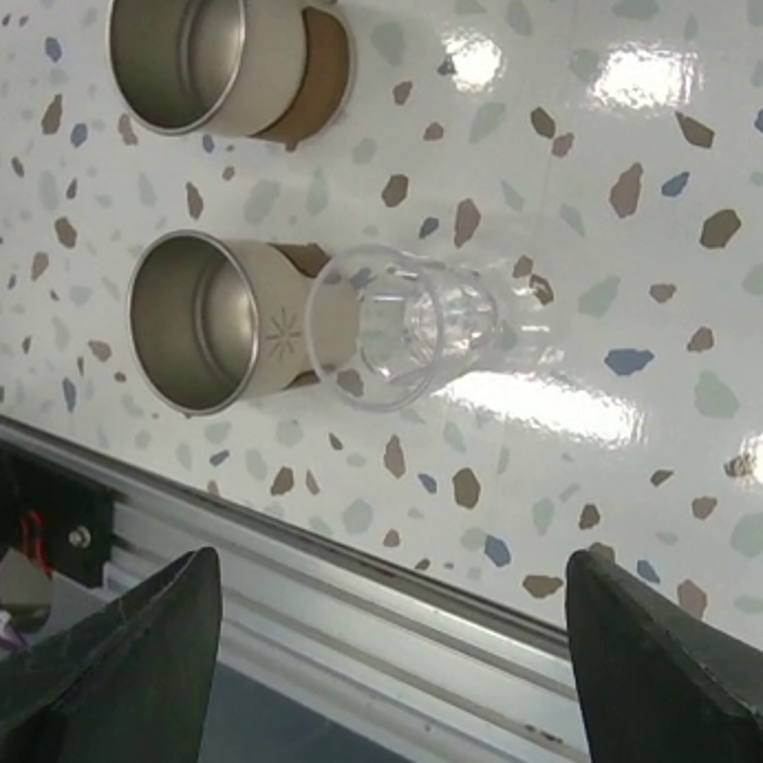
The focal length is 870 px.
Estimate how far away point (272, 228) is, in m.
0.44
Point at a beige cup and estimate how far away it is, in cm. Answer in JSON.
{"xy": [217, 47], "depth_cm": 39.5}
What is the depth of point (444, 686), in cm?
43.1
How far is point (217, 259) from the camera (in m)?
0.40
